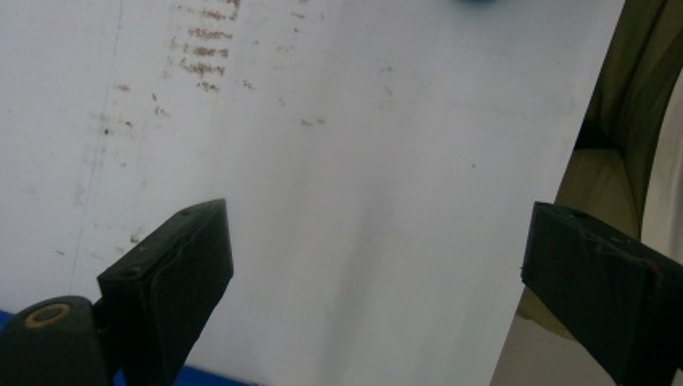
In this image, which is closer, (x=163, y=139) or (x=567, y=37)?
(x=567, y=37)

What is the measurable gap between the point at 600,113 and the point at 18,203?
488mm

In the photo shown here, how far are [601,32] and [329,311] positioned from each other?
0.236 meters

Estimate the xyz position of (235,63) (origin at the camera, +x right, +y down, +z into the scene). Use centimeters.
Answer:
(-6.7, -8.3, 22.1)

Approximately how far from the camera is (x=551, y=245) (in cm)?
8.2

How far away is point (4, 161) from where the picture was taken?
241mm

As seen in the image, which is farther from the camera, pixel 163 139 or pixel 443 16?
pixel 163 139

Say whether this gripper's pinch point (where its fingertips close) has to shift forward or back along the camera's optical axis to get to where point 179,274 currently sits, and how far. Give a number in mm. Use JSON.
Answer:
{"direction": "back", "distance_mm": 44}

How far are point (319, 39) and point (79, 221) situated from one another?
0.671ft

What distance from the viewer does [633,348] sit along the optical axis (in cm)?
6.1

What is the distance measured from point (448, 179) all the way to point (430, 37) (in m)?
0.086

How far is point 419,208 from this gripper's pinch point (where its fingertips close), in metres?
0.113

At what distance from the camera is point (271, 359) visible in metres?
0.239

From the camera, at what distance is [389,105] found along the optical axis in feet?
0.706

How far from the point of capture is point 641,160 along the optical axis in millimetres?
287

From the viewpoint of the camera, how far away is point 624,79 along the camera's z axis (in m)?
0.301

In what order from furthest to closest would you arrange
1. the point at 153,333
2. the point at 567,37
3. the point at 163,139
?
the point at 163,139 → the point at 567,37 → the point at 153,333

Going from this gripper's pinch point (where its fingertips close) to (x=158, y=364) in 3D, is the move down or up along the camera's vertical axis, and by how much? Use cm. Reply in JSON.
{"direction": "down", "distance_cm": 2.3}

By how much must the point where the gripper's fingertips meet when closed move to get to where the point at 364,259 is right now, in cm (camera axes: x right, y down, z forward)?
(0.5, 3.5, 11.2)

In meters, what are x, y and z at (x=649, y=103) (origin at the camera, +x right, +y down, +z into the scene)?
(0.254, -0.074, 0.285)

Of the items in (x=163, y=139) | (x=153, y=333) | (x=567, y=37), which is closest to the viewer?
(x=153, y=333)

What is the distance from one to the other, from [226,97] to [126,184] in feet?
0.299

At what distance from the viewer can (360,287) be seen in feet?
0.748

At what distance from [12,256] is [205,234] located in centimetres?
26.4

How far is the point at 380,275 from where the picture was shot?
0.226m

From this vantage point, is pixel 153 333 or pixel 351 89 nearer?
pixel 153 333

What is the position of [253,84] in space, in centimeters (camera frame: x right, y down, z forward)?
(-5.6, -6.9, 22.1)
